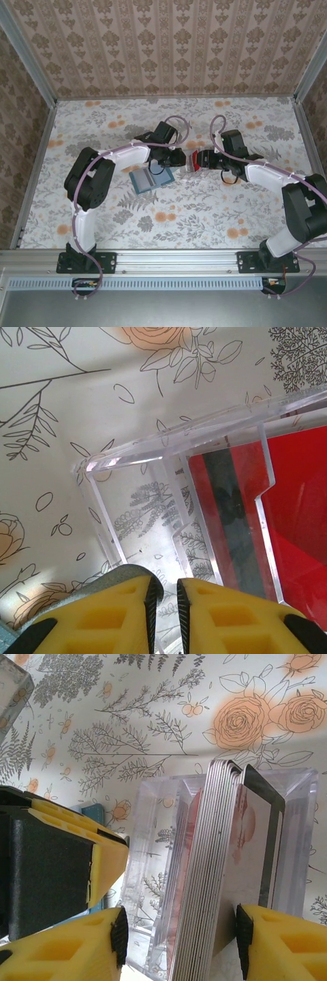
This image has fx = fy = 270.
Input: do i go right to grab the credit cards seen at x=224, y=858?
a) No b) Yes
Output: b
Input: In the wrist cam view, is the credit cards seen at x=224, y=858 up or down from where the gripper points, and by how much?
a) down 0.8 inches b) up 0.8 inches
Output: b
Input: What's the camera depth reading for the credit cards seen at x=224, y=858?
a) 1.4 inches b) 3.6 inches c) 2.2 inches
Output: b
